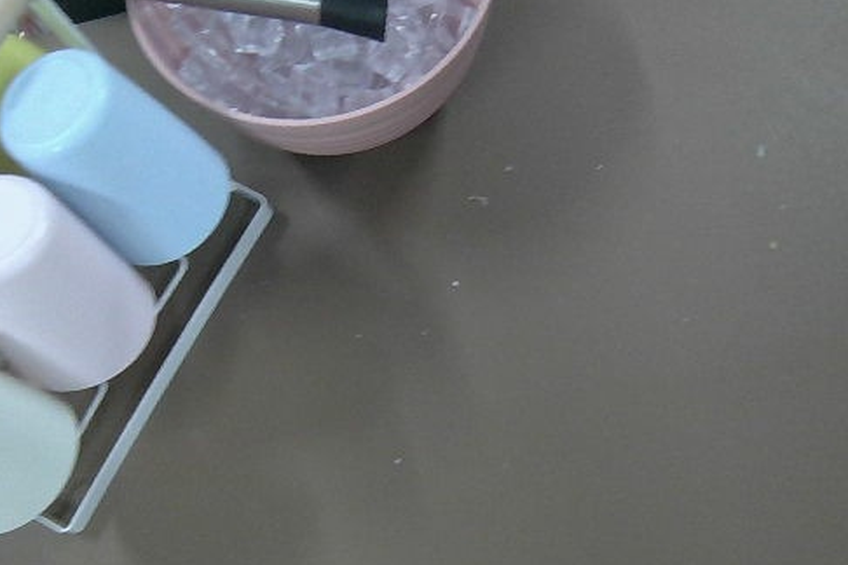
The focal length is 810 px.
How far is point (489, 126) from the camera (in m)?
0.495
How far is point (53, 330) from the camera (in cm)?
35.5
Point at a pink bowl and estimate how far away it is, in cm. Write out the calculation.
Position in the image: (320, 46)
Edge pixels: (145, 56), (473, 56)
Span in the image = 473 - 145 = 328 px
True span ≈ 18.0 cm
Distance = focal length · true span / span in the image = 810 · 18.0 / 328 = 44.5 cm
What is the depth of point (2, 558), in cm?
46.6
